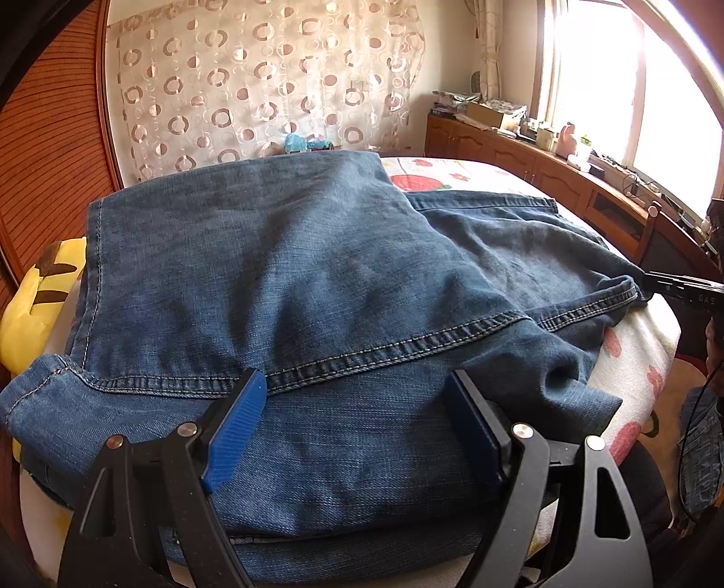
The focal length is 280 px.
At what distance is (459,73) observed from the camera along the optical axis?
5.312 ft

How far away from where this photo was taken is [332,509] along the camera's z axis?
0.239ft

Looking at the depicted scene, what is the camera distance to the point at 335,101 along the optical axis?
1634mm

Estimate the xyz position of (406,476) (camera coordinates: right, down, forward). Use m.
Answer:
(0.017, 0.059, 0.082)

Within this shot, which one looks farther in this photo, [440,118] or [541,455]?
[440,118]

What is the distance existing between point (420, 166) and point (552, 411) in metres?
0.41

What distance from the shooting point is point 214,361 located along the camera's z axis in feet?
0.37

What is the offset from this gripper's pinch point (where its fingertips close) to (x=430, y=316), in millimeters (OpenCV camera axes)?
(37, -29, 4)

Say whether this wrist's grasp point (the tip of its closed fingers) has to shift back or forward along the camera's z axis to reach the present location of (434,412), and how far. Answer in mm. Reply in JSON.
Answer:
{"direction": "back", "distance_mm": 28}

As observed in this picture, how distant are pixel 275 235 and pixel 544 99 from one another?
2.19 m

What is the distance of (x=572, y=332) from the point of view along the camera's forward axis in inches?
5.88

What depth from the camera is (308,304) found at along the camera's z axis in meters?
0.13

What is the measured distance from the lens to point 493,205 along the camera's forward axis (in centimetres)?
27.8

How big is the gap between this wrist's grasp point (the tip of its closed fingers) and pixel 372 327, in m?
0.03

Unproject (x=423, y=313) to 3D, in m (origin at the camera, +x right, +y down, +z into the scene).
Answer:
(0.033, 0.005, 0.135)

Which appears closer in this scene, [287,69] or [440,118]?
[287,69]

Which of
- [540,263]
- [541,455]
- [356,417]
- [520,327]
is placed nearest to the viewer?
[541,455]

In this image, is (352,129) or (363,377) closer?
(363,377)

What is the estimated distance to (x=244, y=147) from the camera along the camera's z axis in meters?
1.67

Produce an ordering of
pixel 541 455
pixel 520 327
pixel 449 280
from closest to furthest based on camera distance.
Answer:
pixel 541 455, pixel 520 327, pixel 449 280

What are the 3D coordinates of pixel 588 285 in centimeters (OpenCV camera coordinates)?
(21.4, -1.7, 19.1)

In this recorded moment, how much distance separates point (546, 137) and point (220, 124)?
2139 millimetres

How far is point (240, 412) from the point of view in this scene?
0.08 m

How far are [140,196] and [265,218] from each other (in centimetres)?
10.8

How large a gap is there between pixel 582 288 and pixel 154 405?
12.05 inches

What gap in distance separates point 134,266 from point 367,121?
212.9 centimetres

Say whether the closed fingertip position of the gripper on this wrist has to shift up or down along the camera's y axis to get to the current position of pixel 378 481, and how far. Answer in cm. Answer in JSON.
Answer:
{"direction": "down", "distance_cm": 2.5}
